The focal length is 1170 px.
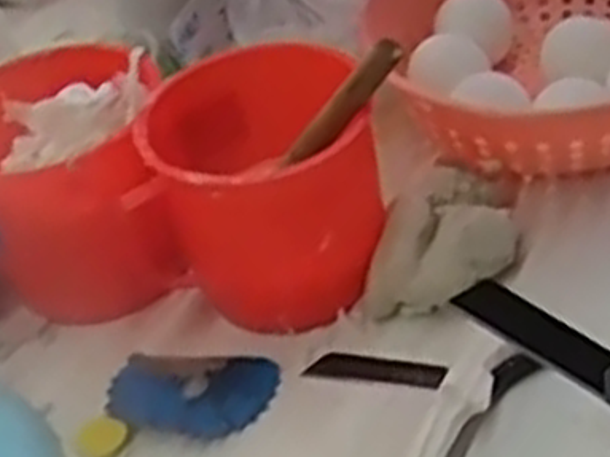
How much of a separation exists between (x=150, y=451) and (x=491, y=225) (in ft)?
0.67

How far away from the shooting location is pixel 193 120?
0.63m

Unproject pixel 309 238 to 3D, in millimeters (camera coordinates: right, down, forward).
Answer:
(3, 5, 575)

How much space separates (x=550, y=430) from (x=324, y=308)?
13.8 cm

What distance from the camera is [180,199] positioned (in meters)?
0.58

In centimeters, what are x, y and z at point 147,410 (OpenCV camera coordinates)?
(-7.6, 8.9, 59.9)

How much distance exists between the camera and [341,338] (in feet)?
2.01

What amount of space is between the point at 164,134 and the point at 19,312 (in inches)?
5.26

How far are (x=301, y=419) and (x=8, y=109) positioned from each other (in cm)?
24.8

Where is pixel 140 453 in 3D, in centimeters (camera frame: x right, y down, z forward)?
(-7.6, 10.6, 57.8)

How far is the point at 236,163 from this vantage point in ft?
2.13

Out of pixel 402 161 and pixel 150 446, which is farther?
pixel 402 161

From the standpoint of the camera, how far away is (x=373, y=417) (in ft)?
1.83

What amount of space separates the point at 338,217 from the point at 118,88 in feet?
0.51

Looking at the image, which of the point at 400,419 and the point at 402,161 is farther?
the point at 402,161

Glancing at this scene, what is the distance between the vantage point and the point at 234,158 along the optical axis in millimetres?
649

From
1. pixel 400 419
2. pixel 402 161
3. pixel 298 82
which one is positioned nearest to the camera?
pixel 400 419

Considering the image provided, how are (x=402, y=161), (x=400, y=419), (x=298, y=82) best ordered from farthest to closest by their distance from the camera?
1. (x=402, y=161)
2. (x=298, y=82)
3. (x=400, y=419)

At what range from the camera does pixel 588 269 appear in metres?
0.61

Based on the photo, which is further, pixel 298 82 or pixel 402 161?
pixel 402 161

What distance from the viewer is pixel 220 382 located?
59.9cm

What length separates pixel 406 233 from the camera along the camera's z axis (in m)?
0.61

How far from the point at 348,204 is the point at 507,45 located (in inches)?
9.57
